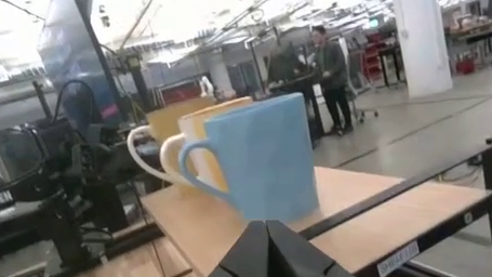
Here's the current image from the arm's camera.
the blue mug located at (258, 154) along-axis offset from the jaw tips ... 0.117 m
